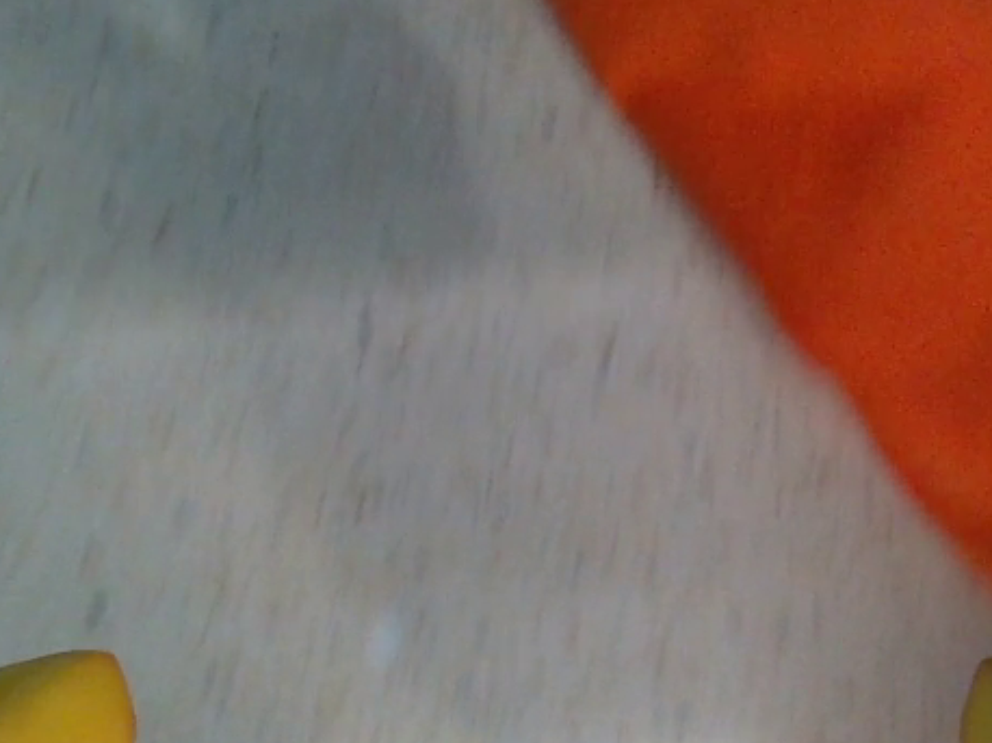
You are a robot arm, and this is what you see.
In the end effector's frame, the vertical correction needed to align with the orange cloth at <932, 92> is 5.0 centimeters up.
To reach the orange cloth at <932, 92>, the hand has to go right.
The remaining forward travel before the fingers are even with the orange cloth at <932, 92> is 11.5 centimeters.
